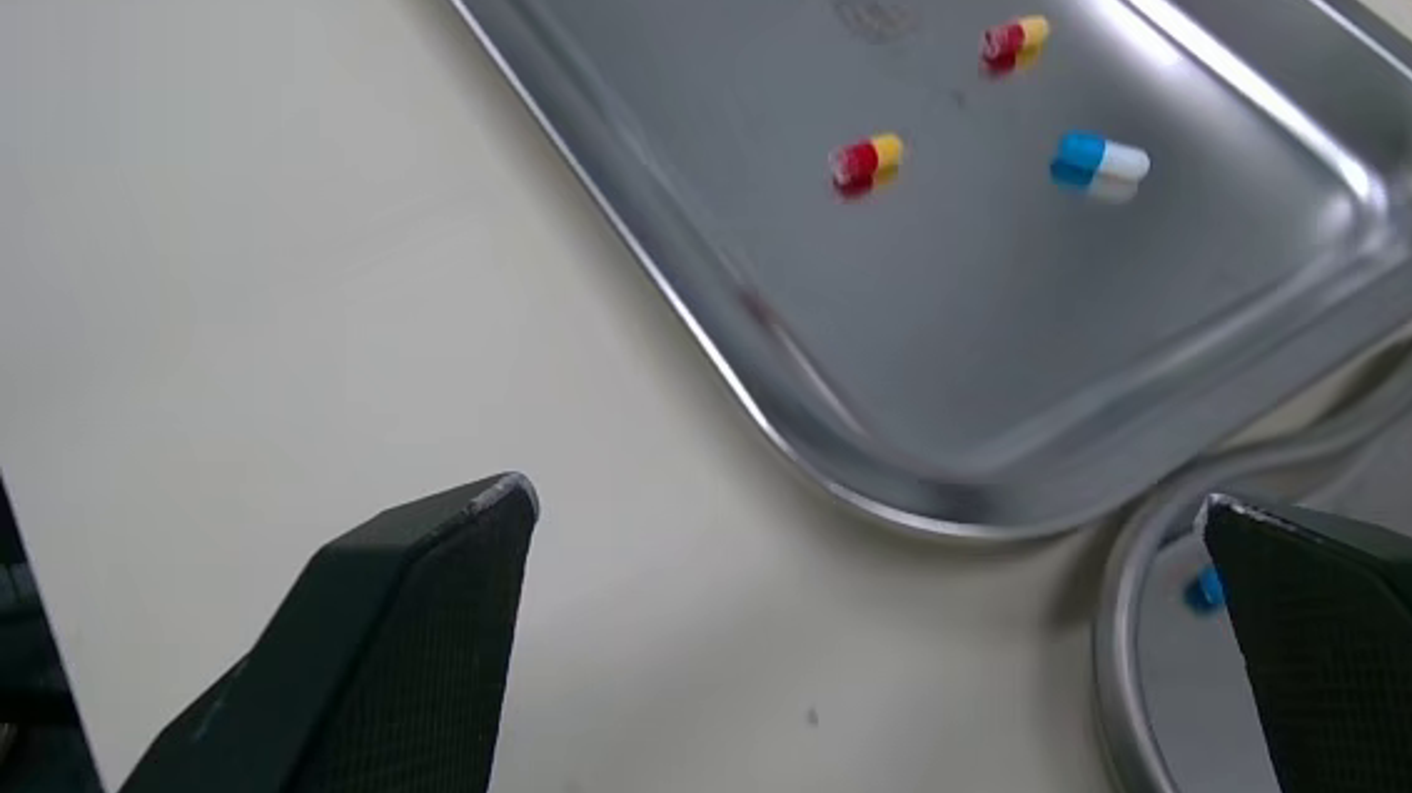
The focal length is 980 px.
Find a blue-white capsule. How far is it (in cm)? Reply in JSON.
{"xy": [1083, 155], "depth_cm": 24.2}
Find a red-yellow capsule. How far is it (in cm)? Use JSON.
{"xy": [1024, 33], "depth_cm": 26.5}
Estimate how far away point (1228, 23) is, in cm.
27.2
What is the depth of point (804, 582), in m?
0.18
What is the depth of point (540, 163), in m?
0.23
